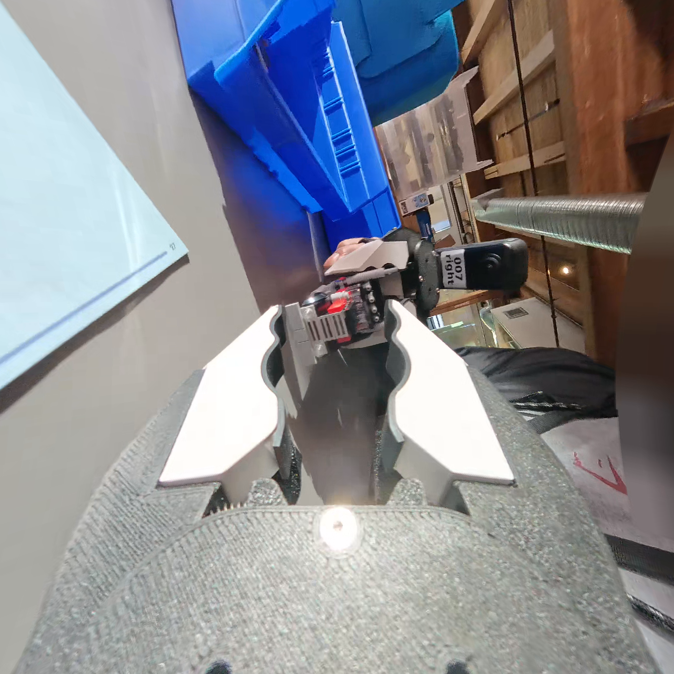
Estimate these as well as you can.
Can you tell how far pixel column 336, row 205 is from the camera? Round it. 33 centimetres
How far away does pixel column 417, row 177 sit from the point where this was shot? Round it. 154 centimetres
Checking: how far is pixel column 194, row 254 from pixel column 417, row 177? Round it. 169 centimetres
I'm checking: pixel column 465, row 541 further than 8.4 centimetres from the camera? no
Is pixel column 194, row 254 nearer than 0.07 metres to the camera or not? no
